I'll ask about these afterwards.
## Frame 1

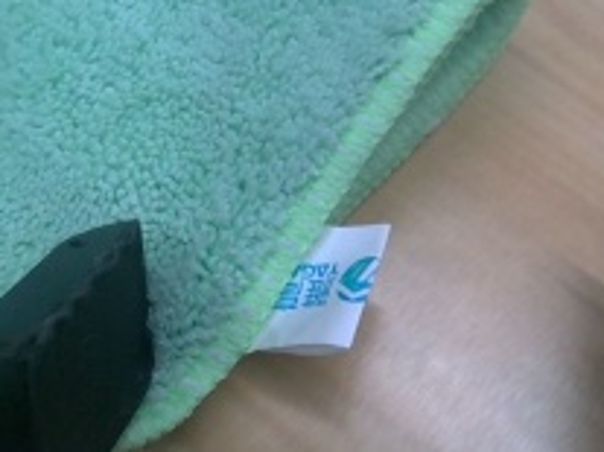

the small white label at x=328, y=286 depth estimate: 8.9 cm.
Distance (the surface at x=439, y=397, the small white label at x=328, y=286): 2.8 cm.
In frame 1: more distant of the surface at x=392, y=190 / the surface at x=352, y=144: The surface at x=392, y=190.
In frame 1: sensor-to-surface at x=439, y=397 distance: 10.0 cm.
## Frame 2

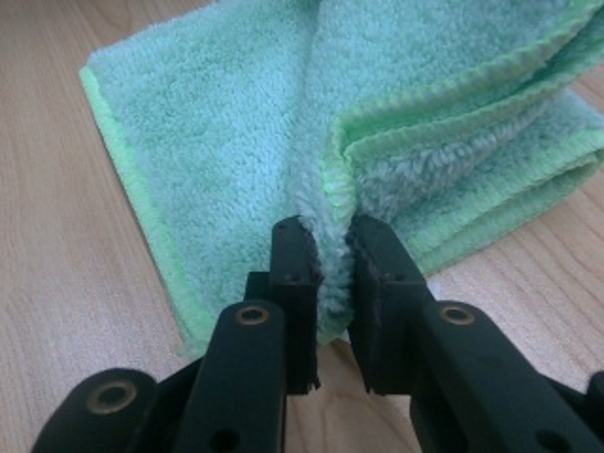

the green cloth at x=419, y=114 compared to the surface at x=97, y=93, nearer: The green cloth at x=419, y=114.
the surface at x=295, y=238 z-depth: 9.1 cm.
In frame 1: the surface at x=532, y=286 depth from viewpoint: 10.7 cm.
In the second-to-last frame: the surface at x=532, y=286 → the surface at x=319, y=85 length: 5.0 cm.
